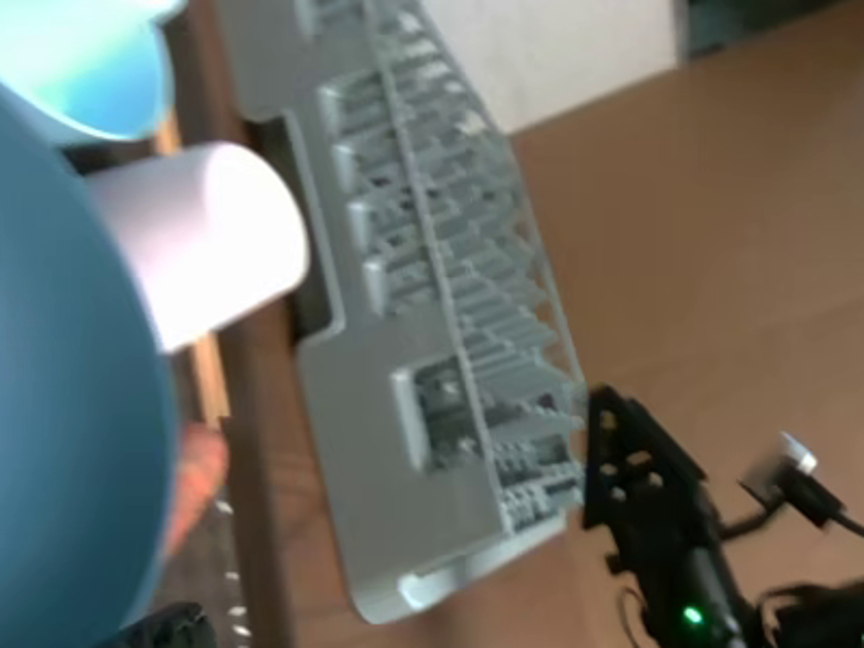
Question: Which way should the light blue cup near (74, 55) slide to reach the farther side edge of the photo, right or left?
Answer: Right.

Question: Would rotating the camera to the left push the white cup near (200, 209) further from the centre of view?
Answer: No.

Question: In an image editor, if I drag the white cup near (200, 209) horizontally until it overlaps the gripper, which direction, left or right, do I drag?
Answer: Right.

